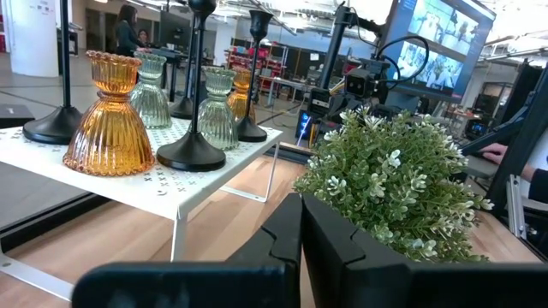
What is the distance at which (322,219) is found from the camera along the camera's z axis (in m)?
0.082

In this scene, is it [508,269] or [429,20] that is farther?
[429,20]

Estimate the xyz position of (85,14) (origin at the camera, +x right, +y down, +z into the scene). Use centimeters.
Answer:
(-267.0, -197.7, 382.8)

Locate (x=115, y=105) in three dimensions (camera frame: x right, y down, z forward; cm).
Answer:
(-22.5, -7.1, 38.5)

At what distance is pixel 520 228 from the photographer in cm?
63.3

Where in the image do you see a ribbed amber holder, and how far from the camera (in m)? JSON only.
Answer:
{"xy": [109, 120], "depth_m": 0.382}

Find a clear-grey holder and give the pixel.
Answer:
[217, 111]

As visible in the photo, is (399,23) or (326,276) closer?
(326,276)

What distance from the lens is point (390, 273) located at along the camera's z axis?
0.041m

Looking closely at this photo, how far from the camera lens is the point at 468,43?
3.438 feet

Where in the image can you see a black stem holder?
[190,154]

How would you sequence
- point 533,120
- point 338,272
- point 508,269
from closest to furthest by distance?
point 508,269, point 338,272, point 533,120

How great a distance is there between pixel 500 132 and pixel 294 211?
0.856 metres

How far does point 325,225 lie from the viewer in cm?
7.8

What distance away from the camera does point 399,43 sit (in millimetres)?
920

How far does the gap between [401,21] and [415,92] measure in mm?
282

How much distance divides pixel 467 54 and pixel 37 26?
478.9 cm

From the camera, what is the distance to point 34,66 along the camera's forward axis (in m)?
3.695

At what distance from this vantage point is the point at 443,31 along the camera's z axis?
0.970 m
